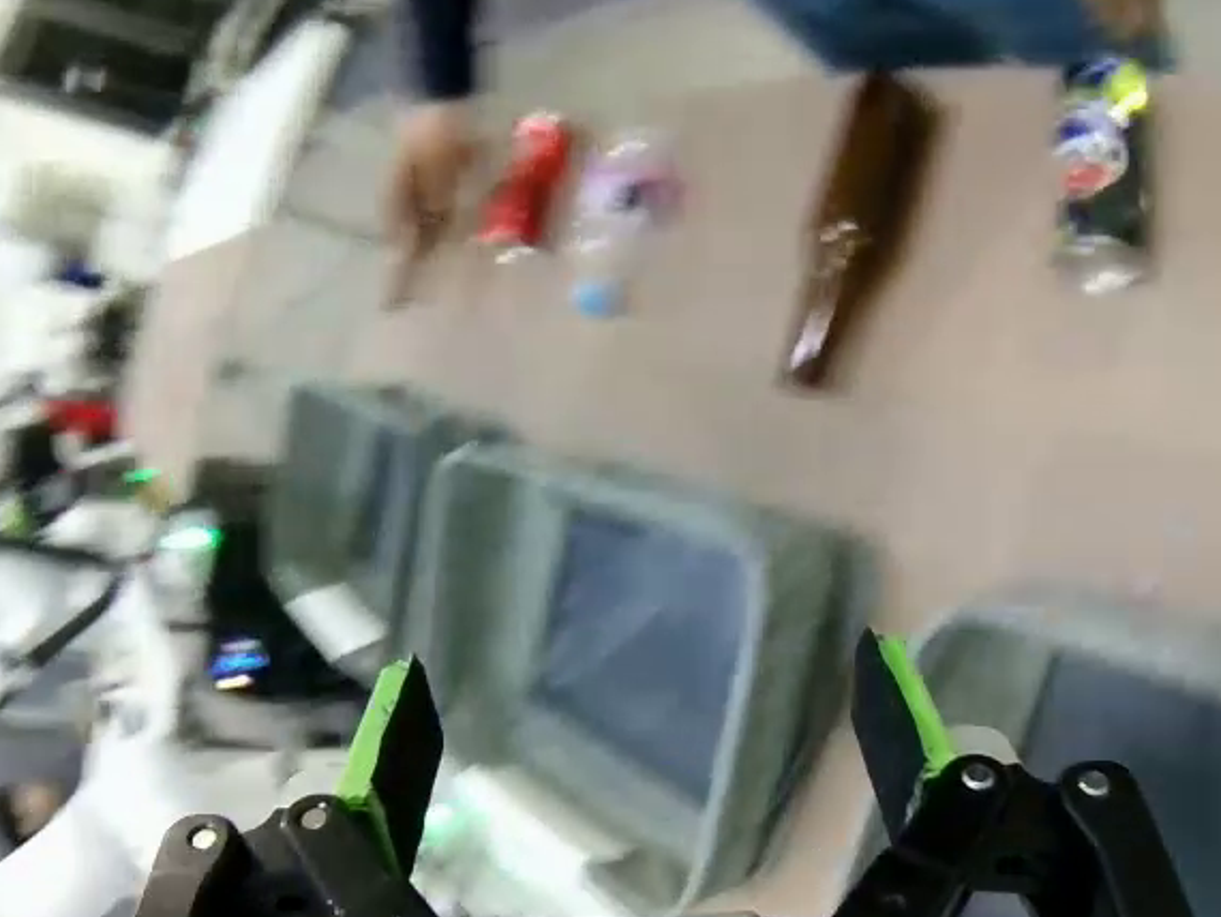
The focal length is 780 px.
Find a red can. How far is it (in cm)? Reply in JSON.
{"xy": [540, 142], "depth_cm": 65.2}
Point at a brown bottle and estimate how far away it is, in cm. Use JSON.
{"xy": [879, 159], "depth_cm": 40.7}
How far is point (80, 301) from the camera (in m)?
1.558
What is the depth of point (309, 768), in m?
0.798
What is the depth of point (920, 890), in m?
0.073
